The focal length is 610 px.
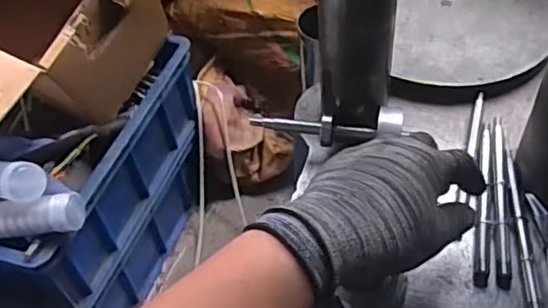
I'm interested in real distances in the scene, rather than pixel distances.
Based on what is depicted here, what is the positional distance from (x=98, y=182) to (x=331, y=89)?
1.222 ft

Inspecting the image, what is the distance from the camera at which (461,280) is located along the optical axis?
48.4 cm

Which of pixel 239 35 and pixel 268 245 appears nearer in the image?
pixel 268 245

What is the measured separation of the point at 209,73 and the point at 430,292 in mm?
683

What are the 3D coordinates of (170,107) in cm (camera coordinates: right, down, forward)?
(-15.5, -7.1, 94.1)

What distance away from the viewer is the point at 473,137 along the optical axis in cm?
56.5

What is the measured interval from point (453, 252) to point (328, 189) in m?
0.176

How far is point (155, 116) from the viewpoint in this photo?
0.902 meters

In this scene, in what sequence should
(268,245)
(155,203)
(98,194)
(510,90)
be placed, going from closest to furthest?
(268,245) < (510,90) < (98,194) < (155,203)

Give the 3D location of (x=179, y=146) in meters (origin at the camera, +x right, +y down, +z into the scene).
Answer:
(-0.150, -0.012, 1.000)

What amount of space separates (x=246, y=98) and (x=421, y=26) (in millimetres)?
469

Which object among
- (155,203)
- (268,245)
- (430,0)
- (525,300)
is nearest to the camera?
(268,245)

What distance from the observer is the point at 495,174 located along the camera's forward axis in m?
0.524

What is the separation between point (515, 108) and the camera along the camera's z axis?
1.954ft

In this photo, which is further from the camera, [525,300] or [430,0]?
[430,0]

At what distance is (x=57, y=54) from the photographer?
2.376 feet

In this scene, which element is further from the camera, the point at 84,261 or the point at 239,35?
the point at 239,35

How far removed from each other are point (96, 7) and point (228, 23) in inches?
11.92

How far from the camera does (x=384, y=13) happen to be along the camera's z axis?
1.588ft

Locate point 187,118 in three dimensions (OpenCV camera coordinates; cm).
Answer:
(-13.8, -5.8, 100.5)

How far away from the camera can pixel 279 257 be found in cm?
33.8

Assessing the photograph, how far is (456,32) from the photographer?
2.115 feet

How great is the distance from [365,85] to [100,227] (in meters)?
0.445
